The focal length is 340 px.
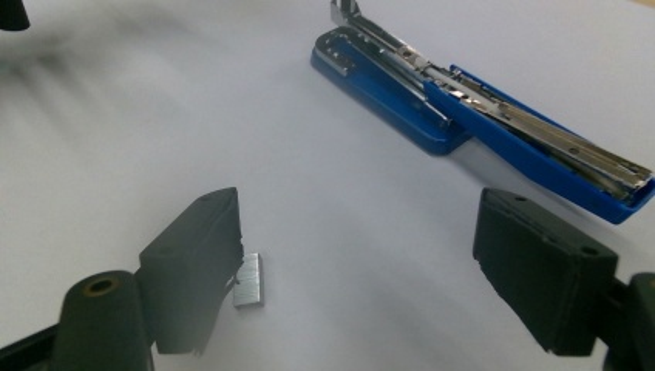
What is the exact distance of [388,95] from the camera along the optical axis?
21.7 centimetres

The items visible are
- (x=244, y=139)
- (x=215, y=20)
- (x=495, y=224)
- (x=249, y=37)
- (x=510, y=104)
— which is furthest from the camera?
(x=215, y=20)

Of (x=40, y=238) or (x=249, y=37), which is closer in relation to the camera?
(x=40, y=238)

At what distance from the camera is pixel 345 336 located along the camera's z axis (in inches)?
5.78

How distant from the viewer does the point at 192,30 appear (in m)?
0.30

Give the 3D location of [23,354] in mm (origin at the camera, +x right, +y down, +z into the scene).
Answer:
(-50, 28, 56)

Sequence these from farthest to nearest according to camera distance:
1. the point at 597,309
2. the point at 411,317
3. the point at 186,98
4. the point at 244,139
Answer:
the point at 186,98, the point at 244,139, the point at 411,317, the point at 597,309

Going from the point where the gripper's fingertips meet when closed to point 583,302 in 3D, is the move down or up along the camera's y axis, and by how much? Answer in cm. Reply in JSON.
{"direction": "down", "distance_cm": 1.7}

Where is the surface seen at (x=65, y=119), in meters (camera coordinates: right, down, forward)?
(-0.190, -0.047, 0.242)

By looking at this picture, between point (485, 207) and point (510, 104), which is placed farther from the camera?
point (510, 104)

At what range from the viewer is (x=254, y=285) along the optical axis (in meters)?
0.15

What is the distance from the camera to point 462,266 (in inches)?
6.33

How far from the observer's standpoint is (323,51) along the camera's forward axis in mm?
244

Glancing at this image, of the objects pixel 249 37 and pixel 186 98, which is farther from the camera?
pixel 249 37

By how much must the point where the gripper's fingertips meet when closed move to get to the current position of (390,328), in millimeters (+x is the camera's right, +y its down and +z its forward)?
(19, 57, 35)

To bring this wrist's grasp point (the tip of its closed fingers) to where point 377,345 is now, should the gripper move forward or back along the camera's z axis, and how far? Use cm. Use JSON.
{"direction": "forward", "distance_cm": 3.1}

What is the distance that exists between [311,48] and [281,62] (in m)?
0.03

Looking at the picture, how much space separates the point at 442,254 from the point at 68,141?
0.825 feet

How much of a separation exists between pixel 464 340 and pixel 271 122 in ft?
0.55

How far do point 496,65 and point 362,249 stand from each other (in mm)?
175

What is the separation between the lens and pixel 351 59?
0.767 feet

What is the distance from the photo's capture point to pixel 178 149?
0.22m

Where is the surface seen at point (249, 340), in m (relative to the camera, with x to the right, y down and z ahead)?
(-0.034, 0.069, 0.148)

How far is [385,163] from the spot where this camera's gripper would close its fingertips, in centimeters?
9.3

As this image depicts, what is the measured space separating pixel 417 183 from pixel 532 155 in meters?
0.06

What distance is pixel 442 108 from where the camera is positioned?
0.19 m

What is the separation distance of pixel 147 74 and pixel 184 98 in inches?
1.95
